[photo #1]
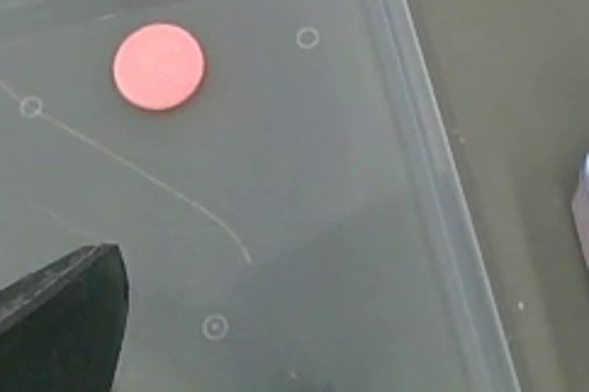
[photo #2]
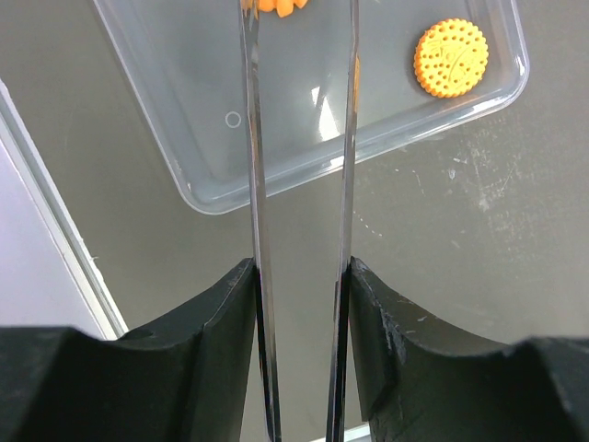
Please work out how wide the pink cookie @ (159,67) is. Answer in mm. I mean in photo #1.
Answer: 47
